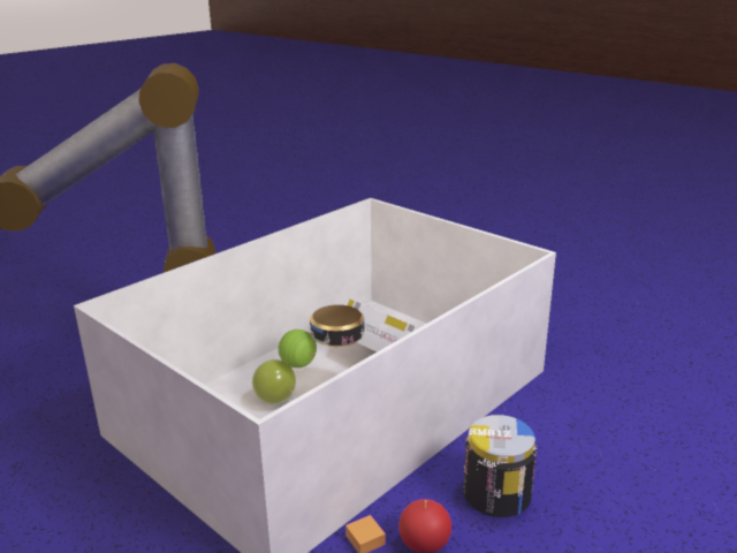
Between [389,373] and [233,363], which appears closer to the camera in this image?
[389,373]

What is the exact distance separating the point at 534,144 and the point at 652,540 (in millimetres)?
1867

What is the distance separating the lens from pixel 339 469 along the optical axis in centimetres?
88.2

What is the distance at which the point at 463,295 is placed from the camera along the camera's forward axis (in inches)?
51.35

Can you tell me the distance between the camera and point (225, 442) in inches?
32.27

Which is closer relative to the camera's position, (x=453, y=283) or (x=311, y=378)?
(x=311, y=378)

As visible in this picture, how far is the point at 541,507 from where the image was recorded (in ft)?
3.108

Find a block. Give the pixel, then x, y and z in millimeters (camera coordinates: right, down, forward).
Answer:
(365, 535), at (-4, 314, 884)

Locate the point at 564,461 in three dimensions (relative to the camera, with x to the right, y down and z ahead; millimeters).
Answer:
(278, 262, 1029)

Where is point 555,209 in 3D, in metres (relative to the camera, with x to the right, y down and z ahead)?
(0.506, -0.182, 1.967)

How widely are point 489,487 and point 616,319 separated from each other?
2.033 feet

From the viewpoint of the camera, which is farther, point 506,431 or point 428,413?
point 428,413

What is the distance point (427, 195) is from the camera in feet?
6.838

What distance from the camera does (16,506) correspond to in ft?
3.153

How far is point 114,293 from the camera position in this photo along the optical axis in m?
1.037

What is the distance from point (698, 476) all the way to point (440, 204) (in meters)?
1.148

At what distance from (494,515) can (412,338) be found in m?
0.249

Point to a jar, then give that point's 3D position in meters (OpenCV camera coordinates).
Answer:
(499, 466), at (0.161, 0.233, 0.894)

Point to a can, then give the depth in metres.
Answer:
(336, 325), 1.105 metres

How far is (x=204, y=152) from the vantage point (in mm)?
2524
